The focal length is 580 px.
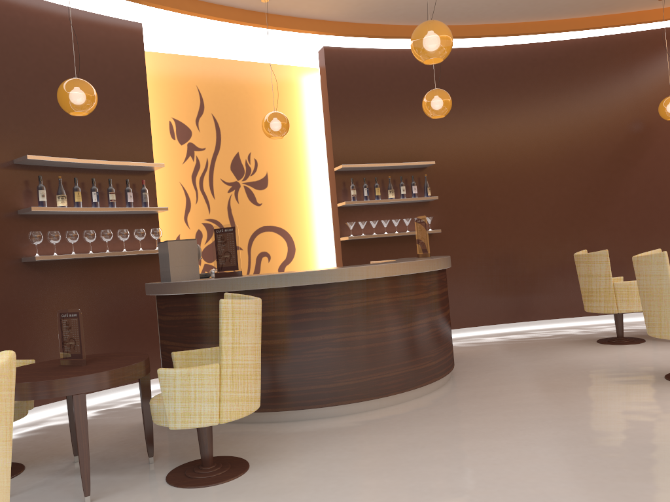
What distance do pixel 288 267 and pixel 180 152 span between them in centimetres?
199

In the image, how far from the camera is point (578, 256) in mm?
6259

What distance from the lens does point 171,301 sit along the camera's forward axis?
4650mm

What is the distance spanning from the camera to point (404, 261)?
15.0 feet

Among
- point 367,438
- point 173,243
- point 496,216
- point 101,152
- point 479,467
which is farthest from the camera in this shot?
point 496,216

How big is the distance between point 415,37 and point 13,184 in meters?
3.63

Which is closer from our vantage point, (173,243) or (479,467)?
(479,467)

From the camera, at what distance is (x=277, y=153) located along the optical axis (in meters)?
7.64

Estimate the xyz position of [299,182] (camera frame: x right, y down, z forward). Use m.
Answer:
(-0.47, -0.93, 7.79)

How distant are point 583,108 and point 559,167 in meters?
0.84

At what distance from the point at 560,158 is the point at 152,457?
6356mm

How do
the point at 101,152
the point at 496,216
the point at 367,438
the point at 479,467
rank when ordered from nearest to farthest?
the point at 479,467 → the point at 367,438 → the point at 101,152 → the point at 496,216

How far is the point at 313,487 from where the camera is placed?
3027mm

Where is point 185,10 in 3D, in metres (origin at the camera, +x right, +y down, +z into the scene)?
(-1.55, -2.50, 6.01)

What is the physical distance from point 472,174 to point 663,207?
253cm

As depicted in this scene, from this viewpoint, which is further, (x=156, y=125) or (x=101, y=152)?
(x=156, y=125)

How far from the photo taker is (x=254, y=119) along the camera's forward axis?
750 centimetres

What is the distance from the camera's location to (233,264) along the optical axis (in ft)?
14.9

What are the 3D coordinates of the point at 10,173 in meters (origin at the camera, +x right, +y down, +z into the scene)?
(-2.83, -0.67, 5.05)

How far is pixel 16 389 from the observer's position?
301cm

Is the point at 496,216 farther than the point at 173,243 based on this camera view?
Yes

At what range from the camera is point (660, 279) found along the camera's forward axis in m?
4.33

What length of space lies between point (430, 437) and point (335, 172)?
4.17m
